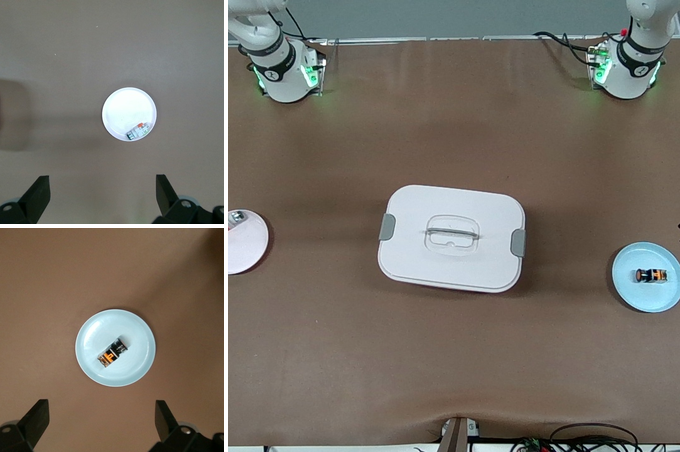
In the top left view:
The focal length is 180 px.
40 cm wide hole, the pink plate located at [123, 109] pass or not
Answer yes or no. Yes.
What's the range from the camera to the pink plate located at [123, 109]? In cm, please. 62.4 cm.
